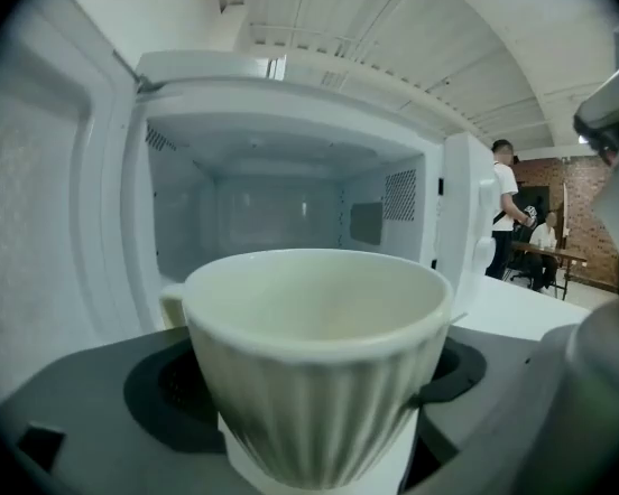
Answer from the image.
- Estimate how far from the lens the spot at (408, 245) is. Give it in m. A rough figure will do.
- 0.19 m.
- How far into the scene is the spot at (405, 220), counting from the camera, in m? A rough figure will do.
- 0.19 m.
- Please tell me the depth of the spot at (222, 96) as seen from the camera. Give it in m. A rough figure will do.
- 0.10 m.
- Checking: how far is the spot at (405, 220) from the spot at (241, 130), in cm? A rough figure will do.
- 21 cm.
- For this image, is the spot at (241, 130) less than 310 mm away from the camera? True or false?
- True.
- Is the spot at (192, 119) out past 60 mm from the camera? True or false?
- True.
